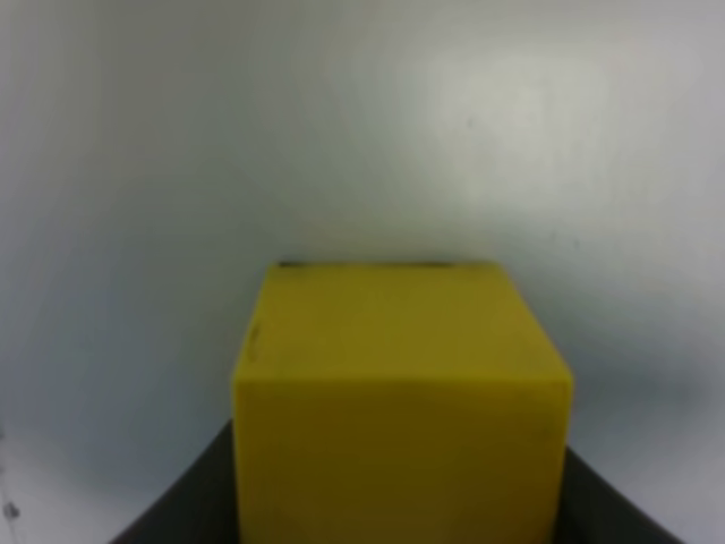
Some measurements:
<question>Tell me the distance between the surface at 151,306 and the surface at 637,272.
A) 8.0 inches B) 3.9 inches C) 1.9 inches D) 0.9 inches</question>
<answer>B</answer>
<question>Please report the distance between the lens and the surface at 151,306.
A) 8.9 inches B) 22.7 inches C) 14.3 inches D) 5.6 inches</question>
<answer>D</answer>
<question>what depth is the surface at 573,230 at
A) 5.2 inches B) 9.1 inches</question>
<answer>A</answer>
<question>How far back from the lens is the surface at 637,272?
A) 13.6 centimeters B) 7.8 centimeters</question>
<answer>A</answer>
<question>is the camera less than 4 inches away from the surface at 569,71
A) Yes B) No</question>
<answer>B</answer>
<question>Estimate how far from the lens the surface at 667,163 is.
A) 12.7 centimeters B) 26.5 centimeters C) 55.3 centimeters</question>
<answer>A</answer>
